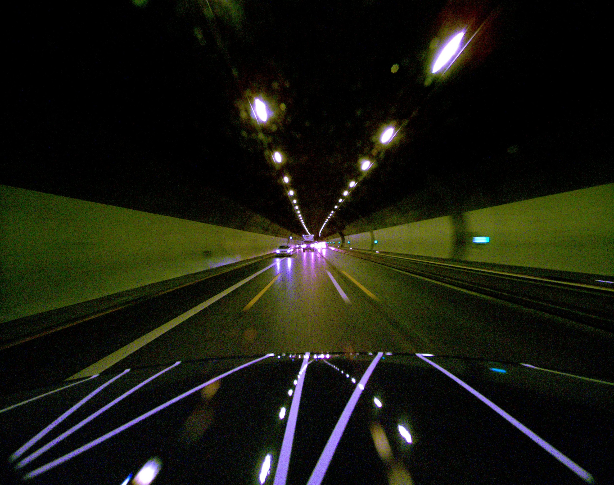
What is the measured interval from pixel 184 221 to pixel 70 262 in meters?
5.56

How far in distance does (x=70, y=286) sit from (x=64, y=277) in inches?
10.8

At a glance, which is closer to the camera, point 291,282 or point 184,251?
point 291,282

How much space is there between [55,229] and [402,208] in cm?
2171

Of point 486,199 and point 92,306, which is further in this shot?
point 486,199

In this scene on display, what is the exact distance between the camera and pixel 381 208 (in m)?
24.6

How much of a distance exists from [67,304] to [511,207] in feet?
56.7

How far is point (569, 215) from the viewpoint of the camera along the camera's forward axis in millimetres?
8212

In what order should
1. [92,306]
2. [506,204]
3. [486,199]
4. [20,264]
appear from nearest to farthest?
1. [20,264]
2. [92,306]
3. [506,204]
4. [486,199]

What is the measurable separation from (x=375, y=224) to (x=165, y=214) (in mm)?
26489

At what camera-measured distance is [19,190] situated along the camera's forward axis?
491cm

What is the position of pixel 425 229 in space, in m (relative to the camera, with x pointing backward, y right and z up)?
(-18.49, 10.03, 1.32)

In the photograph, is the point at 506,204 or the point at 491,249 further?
the point at 491,249

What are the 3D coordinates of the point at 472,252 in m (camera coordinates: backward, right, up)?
(-13.13, 10.00, -0.44)

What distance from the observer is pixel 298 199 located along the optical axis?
29.2 m

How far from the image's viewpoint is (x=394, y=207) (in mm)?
21680

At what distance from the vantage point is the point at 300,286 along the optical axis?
329 inches

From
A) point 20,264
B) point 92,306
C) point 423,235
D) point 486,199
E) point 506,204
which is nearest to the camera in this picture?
point 20,264

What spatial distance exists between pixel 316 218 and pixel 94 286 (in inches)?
2091

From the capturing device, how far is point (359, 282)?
8.90m

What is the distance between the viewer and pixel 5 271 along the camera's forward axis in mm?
4842

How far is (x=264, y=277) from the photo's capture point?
429 inches

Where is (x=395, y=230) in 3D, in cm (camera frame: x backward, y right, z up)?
(-2493, 1004, 166)
